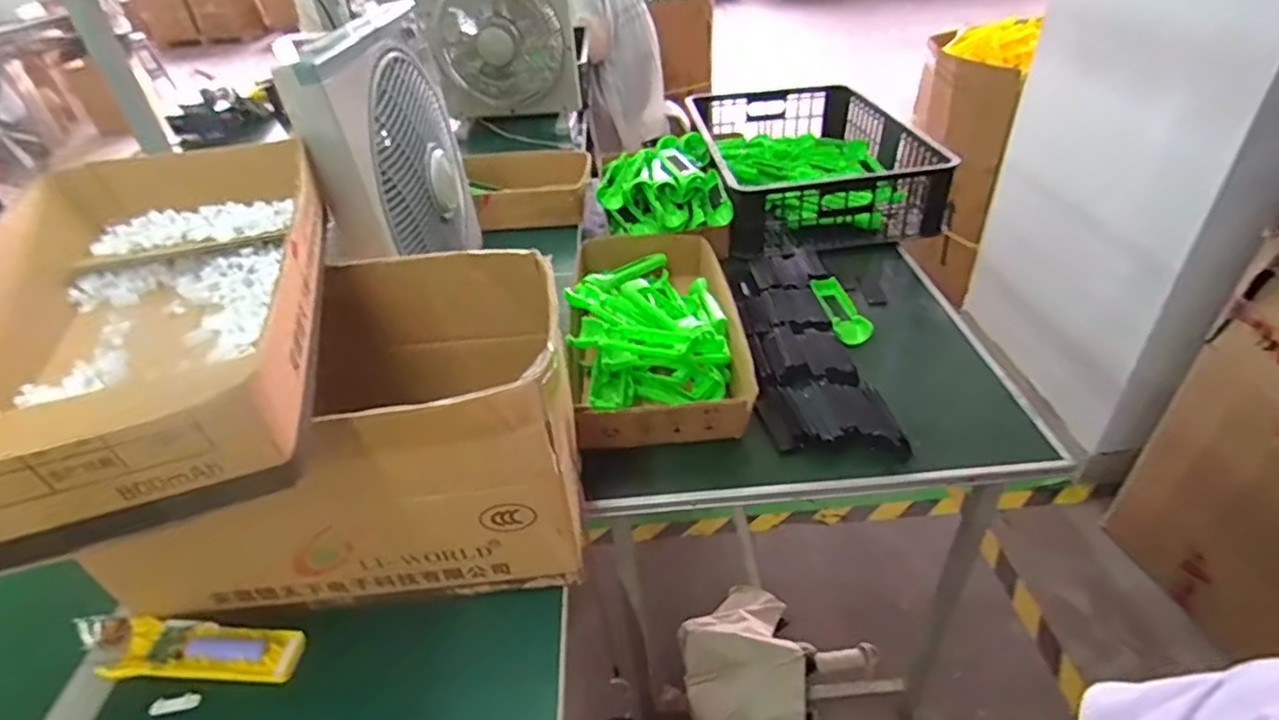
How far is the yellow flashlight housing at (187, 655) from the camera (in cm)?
56.2
